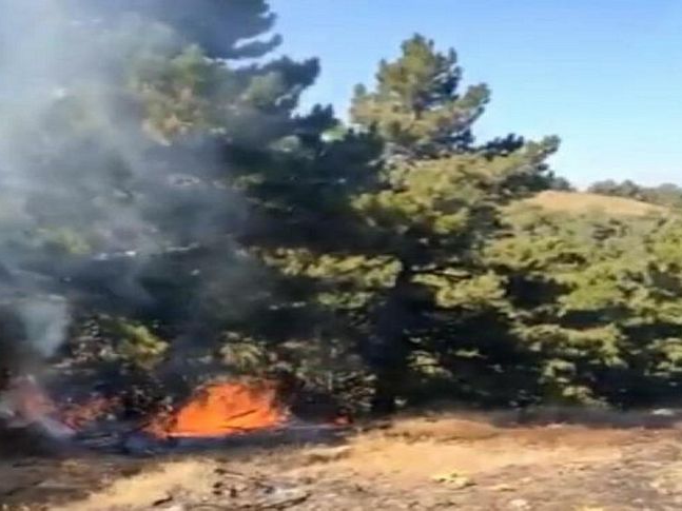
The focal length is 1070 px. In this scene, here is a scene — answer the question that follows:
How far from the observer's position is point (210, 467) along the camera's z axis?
396 inches

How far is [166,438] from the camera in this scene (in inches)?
541

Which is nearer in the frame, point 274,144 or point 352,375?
point 274,144

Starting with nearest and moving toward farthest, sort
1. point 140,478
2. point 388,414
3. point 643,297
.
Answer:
point 140,478 < point 388,414 < point 643,297

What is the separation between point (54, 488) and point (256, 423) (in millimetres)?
7418

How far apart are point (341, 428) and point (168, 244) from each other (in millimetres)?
3335

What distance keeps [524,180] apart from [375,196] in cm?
605

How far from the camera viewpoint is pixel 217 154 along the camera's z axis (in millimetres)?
14061

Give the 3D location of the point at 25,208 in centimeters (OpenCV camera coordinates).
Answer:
(-348, -52, 1181)

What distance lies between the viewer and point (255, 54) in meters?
15.1

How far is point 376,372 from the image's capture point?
19.9 meters

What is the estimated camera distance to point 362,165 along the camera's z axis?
15747mm

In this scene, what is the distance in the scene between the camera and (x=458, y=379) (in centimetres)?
2050

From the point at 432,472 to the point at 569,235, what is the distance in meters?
26.1

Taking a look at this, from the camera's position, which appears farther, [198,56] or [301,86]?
[301,86]

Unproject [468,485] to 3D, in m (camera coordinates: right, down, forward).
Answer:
(1.15, 2.07, 9.67)

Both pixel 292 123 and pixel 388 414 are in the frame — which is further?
pixel 388 414

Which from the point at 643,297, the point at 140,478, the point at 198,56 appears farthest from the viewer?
the point at 643,297

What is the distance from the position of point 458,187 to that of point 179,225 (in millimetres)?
6937

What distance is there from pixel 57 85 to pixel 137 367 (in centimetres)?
423

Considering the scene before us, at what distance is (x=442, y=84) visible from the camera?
24402mm

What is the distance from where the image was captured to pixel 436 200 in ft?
61.8

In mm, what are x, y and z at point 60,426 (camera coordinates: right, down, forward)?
(-3622, 2206, 13835)
